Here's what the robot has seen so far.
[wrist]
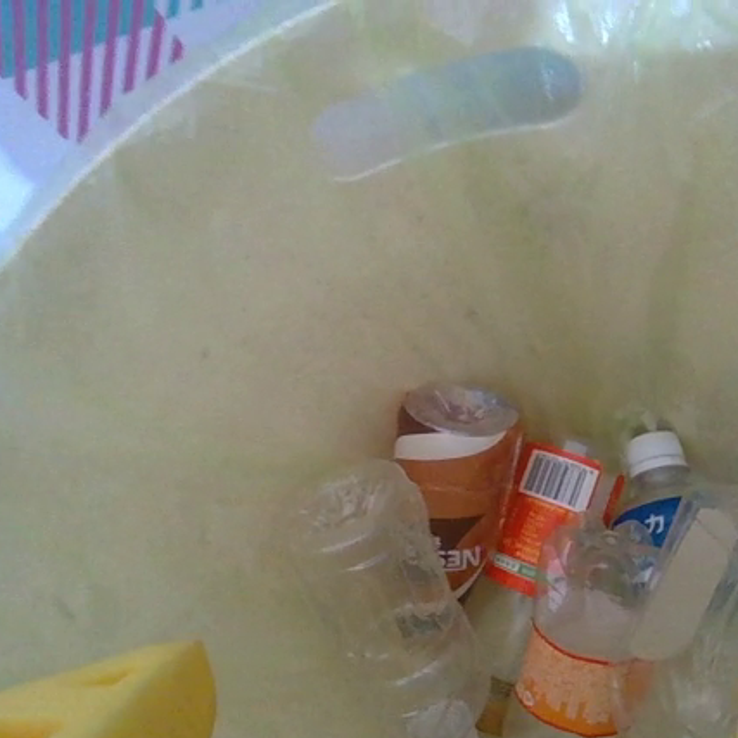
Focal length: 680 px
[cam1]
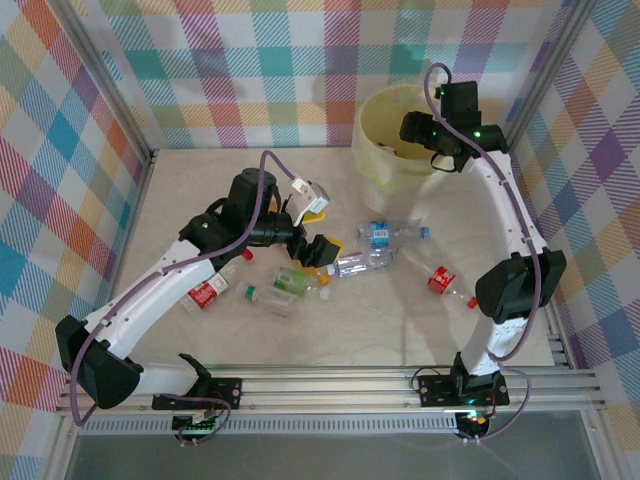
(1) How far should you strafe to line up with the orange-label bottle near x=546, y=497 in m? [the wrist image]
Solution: 0.040 meters to the right, roughly.
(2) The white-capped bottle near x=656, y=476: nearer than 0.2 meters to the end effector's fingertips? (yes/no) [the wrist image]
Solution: No.
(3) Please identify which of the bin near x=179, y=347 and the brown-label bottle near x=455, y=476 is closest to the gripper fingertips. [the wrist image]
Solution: closer: the bin
